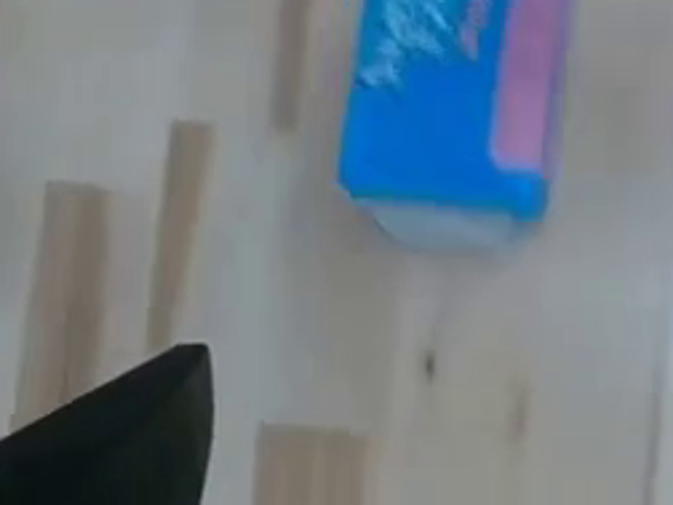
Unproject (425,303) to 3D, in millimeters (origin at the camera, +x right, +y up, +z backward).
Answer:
(31, -17, -294)

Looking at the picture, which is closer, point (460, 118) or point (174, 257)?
point (460, 118)

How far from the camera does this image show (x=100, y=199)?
12.36 inches

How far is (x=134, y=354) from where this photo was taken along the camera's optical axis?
0.307 m

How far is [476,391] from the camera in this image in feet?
0.948

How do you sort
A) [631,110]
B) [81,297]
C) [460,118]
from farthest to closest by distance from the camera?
1. [81,297]
2. [631,110]
3. [460,118]

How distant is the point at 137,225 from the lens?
311 millimetres

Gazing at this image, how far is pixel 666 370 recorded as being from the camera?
0.919ft

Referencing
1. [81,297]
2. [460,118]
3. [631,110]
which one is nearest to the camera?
[460,118]

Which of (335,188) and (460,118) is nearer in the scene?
(460,118)

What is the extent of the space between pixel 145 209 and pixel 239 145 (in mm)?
40

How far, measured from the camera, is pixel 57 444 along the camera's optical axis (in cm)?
7.8

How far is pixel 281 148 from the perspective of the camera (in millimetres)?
306

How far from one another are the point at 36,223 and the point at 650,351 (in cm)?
22.0

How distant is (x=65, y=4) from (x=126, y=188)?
7.4cm

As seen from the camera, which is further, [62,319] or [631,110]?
[62,319]

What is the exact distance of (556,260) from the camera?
28.9 cm

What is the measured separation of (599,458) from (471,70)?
0.160 metres

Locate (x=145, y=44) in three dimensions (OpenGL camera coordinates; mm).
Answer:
(-69, 76, -316)

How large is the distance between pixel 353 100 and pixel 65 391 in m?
0.182

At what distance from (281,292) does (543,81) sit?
149mm

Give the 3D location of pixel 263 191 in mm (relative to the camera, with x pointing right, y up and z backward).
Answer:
(-25, 22, -306)

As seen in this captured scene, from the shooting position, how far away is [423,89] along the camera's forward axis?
0.177m
